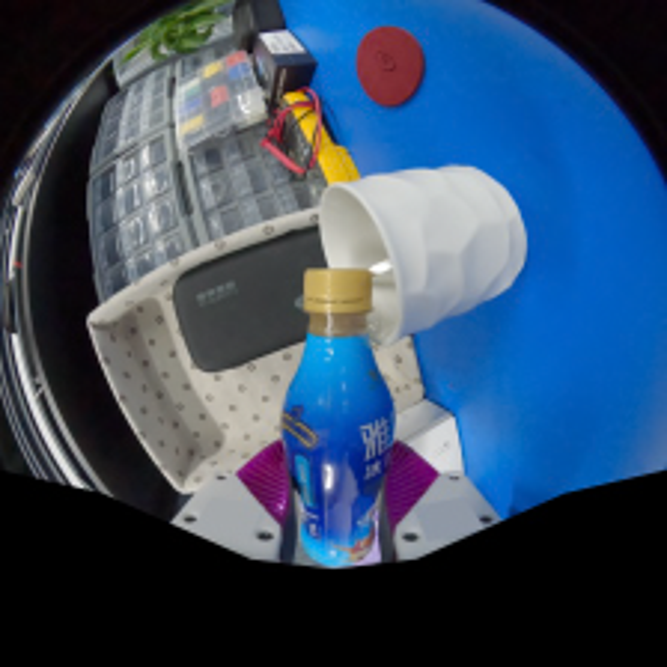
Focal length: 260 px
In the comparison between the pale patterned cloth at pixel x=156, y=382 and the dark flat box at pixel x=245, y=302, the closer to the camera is the dark flat box.
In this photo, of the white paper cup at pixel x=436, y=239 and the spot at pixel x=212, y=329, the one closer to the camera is the white paper cup at pixel x=436, y=239.
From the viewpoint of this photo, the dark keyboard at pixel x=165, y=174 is 26 centimeters away.
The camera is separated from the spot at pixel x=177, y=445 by 28 centimeters.
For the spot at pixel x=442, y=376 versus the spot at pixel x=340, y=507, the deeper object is the spot at pixel x=442, y=376.
